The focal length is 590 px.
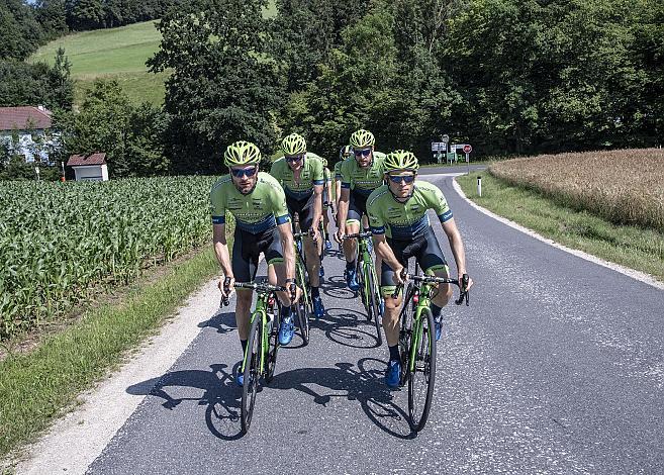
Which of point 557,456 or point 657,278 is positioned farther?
point 657,278

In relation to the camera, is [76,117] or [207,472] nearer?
[207,472]

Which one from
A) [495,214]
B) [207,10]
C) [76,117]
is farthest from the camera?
[76,117]

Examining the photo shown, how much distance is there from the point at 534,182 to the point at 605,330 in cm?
1796

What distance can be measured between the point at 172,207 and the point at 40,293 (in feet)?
23.7

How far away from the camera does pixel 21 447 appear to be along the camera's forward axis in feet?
14.9

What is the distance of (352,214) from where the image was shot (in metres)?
8.54

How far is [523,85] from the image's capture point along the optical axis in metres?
56.6

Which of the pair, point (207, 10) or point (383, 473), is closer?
point (383, 473)

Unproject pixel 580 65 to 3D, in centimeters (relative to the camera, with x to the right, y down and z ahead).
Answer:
(2374, -1645, 5659)

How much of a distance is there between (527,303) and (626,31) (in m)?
60.5

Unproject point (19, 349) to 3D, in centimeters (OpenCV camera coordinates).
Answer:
(-390, 140, 741)

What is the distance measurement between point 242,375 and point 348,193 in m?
3.90

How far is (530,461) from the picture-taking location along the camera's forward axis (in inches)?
160

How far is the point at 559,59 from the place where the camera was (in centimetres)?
5647

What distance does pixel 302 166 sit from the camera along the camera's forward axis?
8.01 meters

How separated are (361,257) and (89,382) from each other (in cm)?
383

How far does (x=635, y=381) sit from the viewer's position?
17.4 ft

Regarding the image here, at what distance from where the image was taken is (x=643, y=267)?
10250mm

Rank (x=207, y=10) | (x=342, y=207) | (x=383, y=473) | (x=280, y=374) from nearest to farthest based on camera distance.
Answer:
1. (x=383, y=473)
2. (x=280, y=374)
3. (x=342, y=207)
4. (x=207, y=10)

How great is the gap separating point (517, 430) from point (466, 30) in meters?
64.9

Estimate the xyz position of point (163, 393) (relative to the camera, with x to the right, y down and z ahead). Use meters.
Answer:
(-1.57, 1.46, 5.52)

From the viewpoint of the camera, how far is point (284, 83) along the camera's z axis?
58.8 metres
